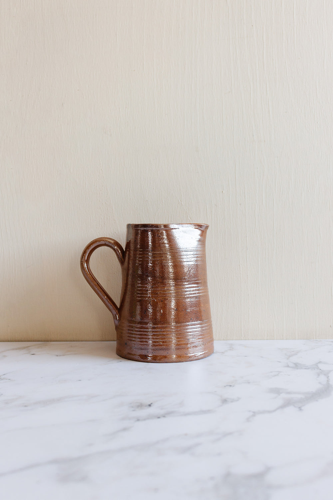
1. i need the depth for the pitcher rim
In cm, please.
69.6 cm, roughly.
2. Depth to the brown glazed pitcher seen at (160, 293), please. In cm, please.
It's about 69.3 cm away.
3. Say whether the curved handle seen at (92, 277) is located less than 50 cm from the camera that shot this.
nope
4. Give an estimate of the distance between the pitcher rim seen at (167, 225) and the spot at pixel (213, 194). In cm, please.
Just about 11.5 cm.
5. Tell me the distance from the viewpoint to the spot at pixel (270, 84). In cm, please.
Estimated at 77.9 cm.
